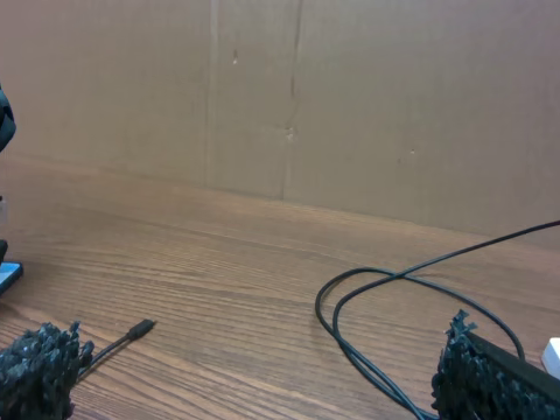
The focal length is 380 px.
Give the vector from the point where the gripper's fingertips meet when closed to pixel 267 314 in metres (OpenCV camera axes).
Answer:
(-0.008, 0.073, 0.295)

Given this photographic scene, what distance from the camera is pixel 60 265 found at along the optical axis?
0.44 m

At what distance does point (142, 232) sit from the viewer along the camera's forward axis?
0.53 meters

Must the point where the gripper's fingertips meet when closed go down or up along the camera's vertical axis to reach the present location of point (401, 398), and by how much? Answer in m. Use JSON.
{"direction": "down", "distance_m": 0.116}

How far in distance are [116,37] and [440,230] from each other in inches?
25.09

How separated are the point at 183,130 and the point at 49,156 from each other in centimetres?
34.0

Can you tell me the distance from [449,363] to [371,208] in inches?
21.62

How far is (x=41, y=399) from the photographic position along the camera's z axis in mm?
80

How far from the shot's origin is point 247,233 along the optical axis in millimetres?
548

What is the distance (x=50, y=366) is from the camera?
0.265 ft

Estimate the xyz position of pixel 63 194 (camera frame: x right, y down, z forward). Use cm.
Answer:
(-37.2, -2.7, 63.0)

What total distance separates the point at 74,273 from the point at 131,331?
13.6 cm

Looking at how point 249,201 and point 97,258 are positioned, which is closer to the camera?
point 97,258

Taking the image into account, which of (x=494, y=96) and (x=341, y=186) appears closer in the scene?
(x=494, y=96)

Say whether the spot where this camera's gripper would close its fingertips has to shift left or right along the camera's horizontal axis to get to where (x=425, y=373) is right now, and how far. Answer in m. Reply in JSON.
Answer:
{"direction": "right", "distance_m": 0.131}

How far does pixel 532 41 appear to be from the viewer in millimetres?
498

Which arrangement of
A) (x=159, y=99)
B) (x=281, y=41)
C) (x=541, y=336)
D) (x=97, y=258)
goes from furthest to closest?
(x=159, y=99), (x=281, y=41), (x=97, y=258), (x=541, y=336)

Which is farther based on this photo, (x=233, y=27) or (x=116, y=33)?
(x=116, y=33)

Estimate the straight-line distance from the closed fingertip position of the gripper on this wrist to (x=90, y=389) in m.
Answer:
0.27

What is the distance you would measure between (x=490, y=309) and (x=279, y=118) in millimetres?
401

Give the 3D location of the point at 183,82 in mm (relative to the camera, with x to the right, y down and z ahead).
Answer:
(-167, -222, 647)

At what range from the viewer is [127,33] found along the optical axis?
0.64 metres

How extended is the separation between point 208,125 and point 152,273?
1.038ft

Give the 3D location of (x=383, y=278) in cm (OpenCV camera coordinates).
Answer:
(12.5, 8.3, 46.6)

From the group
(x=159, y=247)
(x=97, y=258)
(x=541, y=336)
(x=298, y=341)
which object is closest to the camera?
(x=298, y=341)

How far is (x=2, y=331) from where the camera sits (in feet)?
1.11

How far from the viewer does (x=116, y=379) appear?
0.30 metres
